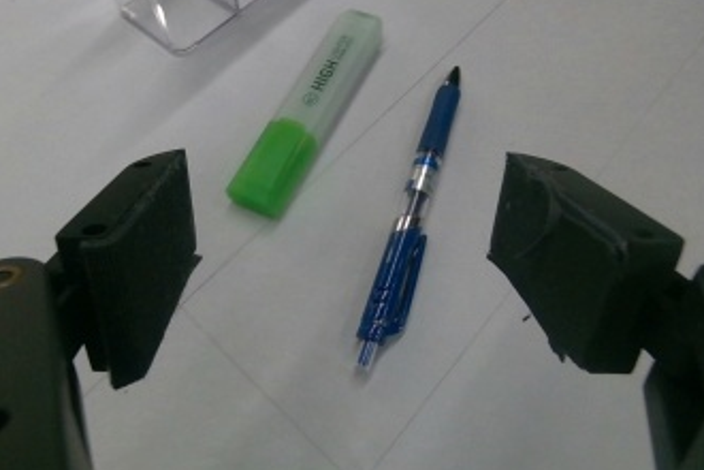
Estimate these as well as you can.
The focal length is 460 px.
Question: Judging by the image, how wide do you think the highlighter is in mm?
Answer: approx. 25 millimetres

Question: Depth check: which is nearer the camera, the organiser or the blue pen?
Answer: the blue pen

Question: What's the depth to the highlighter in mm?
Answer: approx. 194 millimetres

